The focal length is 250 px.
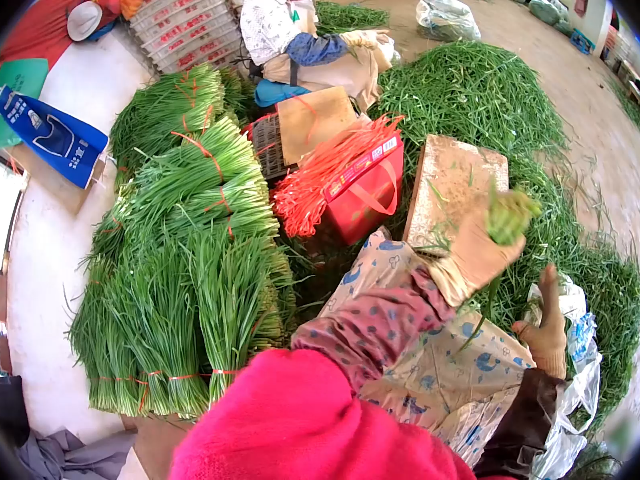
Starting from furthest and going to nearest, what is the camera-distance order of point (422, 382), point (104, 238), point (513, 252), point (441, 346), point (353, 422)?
point (104, 238) > point (441, 346) > point (422, 382) > point (513, 252) > point (353, 422)

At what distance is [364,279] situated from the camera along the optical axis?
0.476 meters

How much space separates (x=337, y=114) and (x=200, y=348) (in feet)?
2.974

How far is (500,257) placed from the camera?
8.37 inches

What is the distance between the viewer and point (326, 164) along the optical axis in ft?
2.053

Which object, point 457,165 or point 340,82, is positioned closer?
point 457,165

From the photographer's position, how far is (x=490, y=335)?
477 millimetres

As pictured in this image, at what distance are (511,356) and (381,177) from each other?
622mm

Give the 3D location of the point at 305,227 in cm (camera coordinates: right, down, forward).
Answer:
(-3.8, -3.2, 61.9)

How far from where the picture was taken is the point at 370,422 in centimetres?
20.6

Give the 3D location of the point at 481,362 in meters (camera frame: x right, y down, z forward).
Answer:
(0.376, 0.284, 0.427)

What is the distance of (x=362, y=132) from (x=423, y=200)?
10.80 inches

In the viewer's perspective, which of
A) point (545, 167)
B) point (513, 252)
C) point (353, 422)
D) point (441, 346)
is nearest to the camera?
point (353, 422)

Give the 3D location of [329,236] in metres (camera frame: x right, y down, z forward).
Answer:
(0.039, -0.014, 1.067)

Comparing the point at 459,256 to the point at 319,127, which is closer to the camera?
the point at 459,256

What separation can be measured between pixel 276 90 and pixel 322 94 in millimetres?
246

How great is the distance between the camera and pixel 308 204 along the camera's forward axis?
0.613 meters

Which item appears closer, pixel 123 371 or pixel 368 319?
pixel 368 319

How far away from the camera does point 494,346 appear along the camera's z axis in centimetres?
44.8

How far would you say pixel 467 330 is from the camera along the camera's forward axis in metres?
0.503

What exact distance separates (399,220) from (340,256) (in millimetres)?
278

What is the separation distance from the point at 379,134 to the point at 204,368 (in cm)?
79.0

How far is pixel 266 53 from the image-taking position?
31.49 inches
